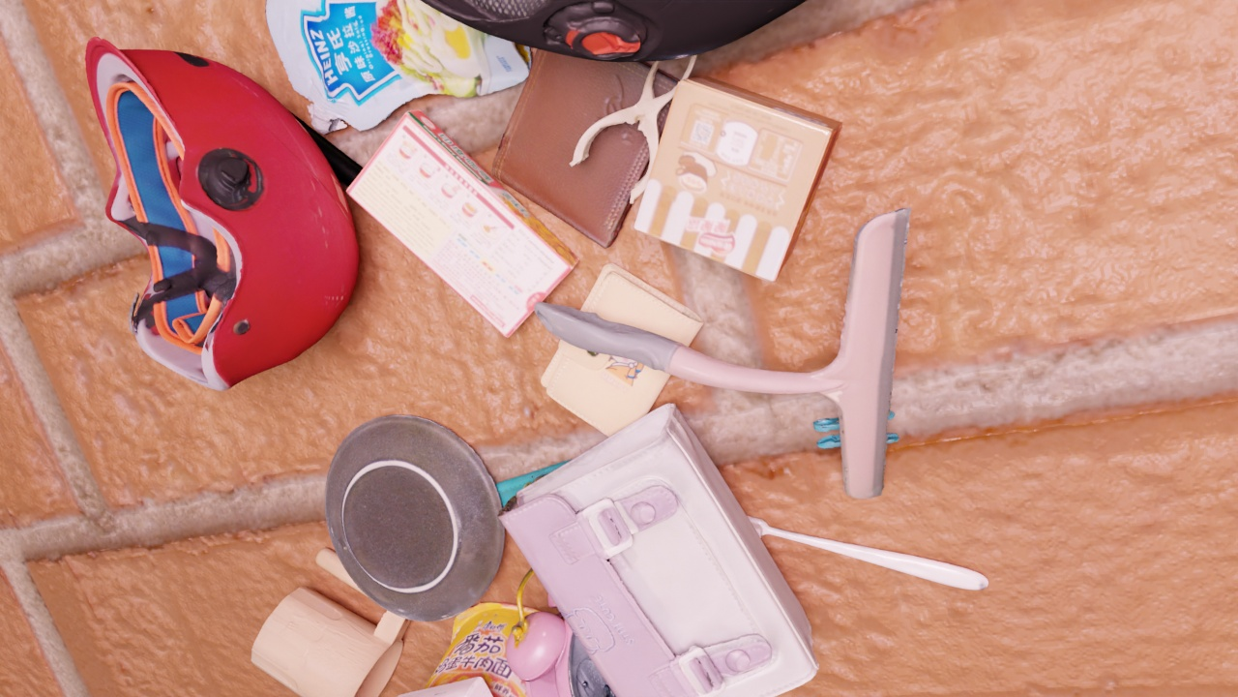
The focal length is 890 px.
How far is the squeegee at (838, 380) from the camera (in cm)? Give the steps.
Opposite edges: (535, 314), (898, 314)
True size ≈ 23.4 cm
Size in the image = 898 − 535 = 363 px
Distance = focal length × true size / size in the image = 890 × 23.4 / 363 = 57.4 cm
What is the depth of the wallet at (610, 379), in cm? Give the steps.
Opposite edges: (658, 290), (580, 419)
True size ≈ 10.9 cm
Size in the image = √((658 − 580)² + (419 − 290)²) = 151 px
Distance = focal length × true size / size in the image = 890 × 10.9 / 151 = 64.2 cm
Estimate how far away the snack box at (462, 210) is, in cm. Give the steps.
Opposite edges: (379, 147), (545, 299)
True size ≈ 16.1 cm
Size in the image = √((545 − 379)² + (299 − 147)²) = 225 px
Distance = focal length × true size / size in the image = 890 × 16.1 / 225 = 63.7 cm
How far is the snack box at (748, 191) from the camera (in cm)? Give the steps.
Opposite edges: (762, 95), (701, 255)
True size ≈ 10.5 cm
Size in the image = √((762 − 701)² + (255 − 95)²) = 171 px
Distance = focal length × true size / size in the image = 890 × 10.5 / 171 = 54.6 cm
